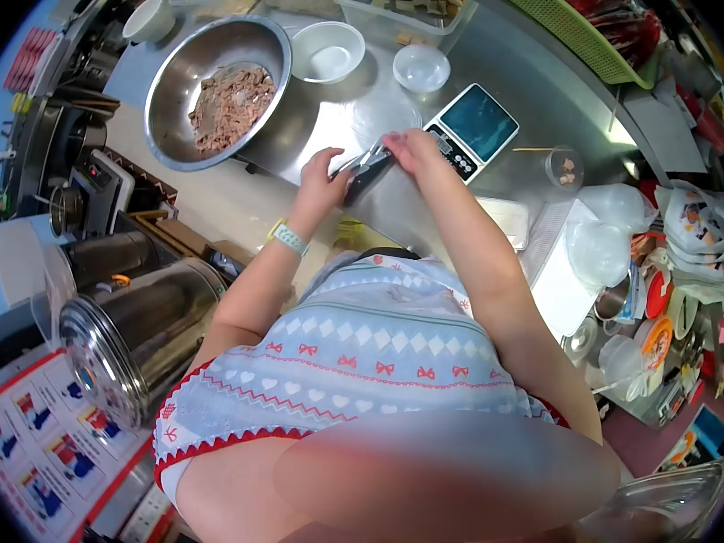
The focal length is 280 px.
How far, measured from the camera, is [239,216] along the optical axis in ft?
5.059

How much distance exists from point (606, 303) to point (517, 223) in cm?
36.1

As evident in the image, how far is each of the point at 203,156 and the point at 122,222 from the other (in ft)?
3.132

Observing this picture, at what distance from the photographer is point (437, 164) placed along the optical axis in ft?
1.284

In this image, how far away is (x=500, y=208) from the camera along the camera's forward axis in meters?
0.536

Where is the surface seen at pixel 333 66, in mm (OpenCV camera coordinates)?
(-67, -470, 508)

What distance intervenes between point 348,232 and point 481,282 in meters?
1.026

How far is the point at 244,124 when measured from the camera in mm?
530

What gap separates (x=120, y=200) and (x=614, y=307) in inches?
81.43

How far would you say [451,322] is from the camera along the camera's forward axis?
285 mm

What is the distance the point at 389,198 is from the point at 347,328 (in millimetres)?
376

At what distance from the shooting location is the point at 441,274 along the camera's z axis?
490mm

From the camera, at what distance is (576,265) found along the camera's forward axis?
435mm

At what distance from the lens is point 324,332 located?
267 mm

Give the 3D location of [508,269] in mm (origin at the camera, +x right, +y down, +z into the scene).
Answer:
(196, -3, 334)

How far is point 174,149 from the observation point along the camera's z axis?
1.638 feet

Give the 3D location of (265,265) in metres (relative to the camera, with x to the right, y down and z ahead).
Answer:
(-0.149, -0.010, 0.414)

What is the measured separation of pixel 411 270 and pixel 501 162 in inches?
13.12
